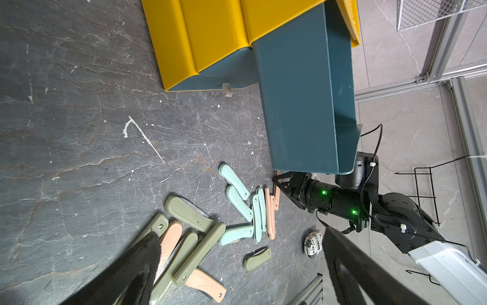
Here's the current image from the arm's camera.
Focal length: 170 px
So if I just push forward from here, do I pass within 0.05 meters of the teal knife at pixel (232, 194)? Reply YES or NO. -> NO
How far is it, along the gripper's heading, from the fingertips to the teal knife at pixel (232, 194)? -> 0.187 meters
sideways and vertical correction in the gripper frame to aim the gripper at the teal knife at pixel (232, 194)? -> left: 0.020 meters, down: 0.133 meters
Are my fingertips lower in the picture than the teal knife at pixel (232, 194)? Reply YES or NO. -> YES
